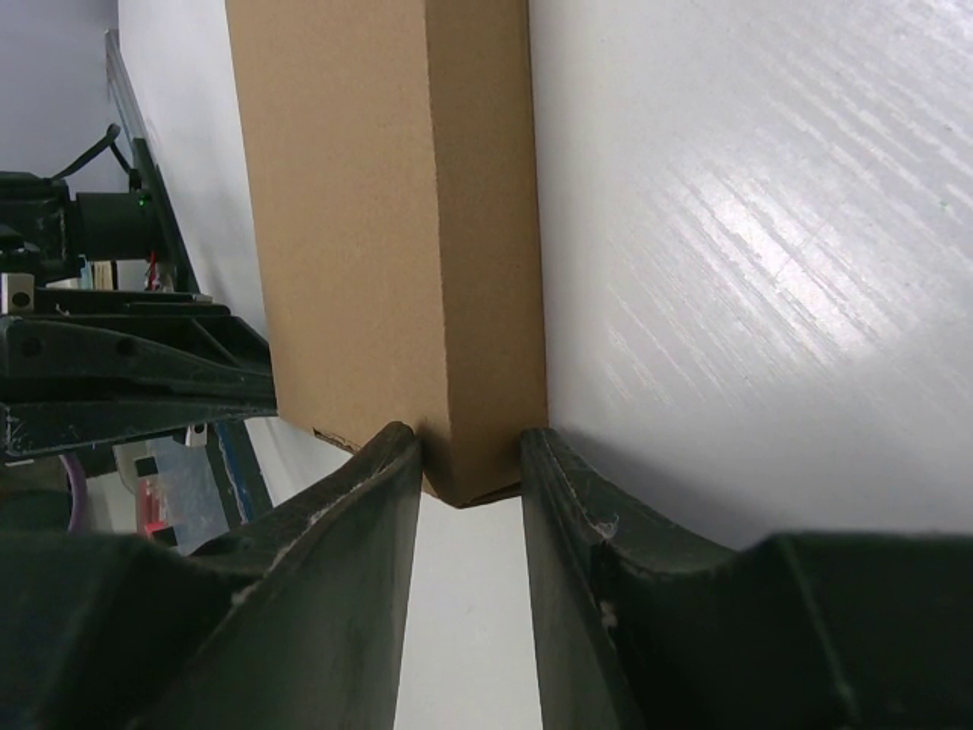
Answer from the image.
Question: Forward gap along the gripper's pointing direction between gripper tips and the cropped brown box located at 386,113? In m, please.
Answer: 0.058 meters.

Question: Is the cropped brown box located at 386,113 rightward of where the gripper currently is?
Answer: No.

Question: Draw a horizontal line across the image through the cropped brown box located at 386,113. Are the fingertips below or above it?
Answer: Below.

